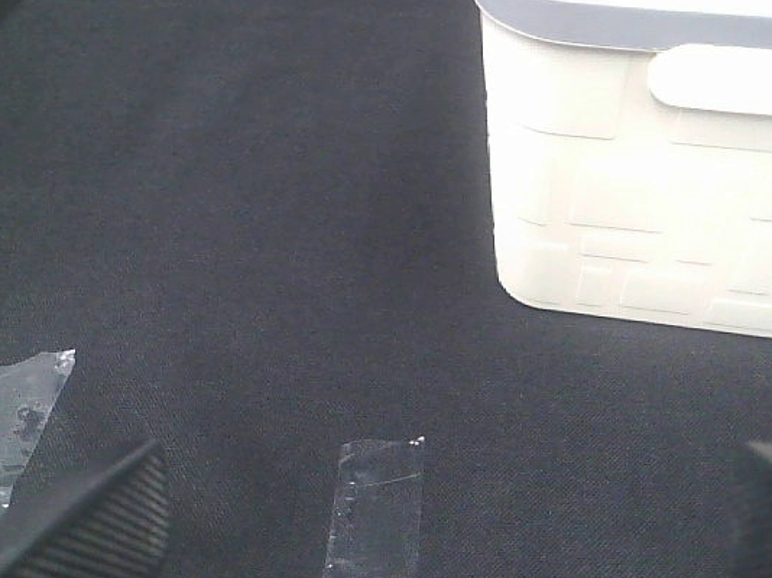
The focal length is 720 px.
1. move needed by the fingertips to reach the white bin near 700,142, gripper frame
Move the gripper 108 millimetres to the right, 28 millimetres up and 201 millimetres forward.
